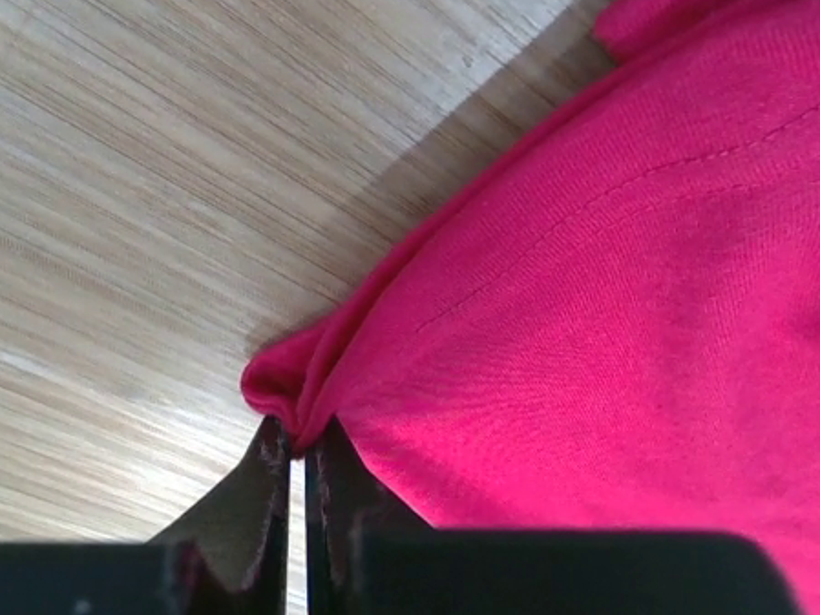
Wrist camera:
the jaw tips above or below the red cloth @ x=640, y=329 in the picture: below
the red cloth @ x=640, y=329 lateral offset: right by 61 millimeters
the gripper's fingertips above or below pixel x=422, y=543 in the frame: above
